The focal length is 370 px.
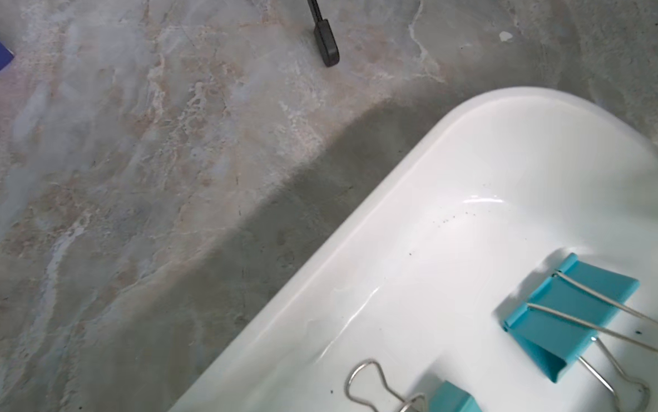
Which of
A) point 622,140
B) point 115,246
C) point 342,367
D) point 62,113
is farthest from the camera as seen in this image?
point 62,113

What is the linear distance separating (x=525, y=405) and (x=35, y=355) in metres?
0.23

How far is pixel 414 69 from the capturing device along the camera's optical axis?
0.764ft

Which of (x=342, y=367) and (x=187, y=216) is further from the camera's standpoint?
(x=187, y=216)

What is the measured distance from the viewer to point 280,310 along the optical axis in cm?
11.3

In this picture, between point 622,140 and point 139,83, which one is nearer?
point 622,140

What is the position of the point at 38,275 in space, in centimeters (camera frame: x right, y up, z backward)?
(-14.2, -3.3, -19.4)

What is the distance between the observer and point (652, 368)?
0.516 feet

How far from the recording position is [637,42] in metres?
0.23

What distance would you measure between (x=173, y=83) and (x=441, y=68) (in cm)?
16.0

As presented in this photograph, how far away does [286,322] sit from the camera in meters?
0.12

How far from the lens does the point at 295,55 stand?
9.44 inches

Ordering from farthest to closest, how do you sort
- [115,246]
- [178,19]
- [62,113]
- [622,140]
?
[178,19], [62,113], [115,246], [622,140]

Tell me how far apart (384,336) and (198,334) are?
0.288ft

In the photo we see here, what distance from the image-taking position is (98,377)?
174 millimetres

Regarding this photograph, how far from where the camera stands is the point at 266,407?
0.514ft

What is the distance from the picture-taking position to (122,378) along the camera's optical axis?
6.81 inches

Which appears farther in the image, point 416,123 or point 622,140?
point 416,123

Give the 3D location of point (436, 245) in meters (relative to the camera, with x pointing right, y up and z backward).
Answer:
(0.055, -0.019, -0.183)

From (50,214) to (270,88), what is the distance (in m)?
0.13

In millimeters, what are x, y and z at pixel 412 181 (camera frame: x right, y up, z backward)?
(31, 8, -136)

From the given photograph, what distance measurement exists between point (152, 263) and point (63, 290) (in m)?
0.04

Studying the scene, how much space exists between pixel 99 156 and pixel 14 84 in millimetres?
72
